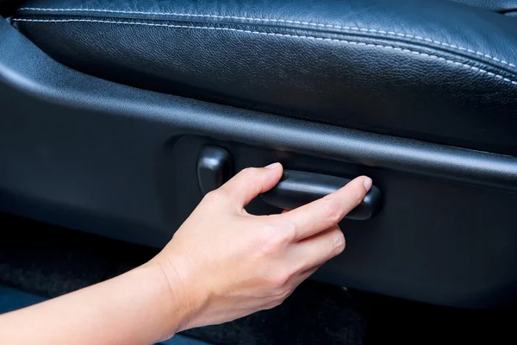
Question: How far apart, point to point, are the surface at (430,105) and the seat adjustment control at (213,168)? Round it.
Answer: Around 17 cm

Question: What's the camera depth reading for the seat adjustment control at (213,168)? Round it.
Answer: Around 77 cm

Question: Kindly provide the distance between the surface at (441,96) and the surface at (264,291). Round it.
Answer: Around 19 cm

